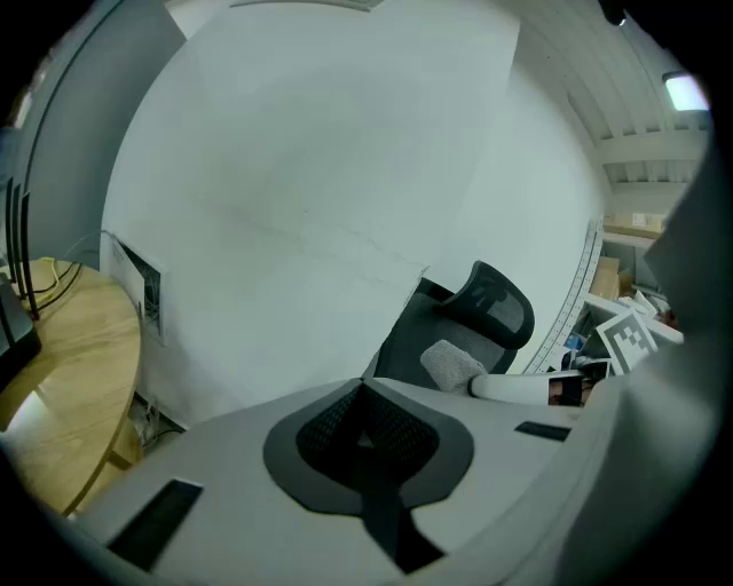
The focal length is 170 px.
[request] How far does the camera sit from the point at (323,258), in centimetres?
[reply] 29.3 centimetres
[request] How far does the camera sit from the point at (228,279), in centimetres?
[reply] 28.1 centimetres
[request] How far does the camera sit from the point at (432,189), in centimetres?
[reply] 28.3 centimetres
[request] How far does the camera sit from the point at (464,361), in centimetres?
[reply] 16.8 centimetres
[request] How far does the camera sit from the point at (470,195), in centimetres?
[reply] 32.3 centimetres
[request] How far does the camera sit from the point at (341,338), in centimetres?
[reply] 33.8 centimetres
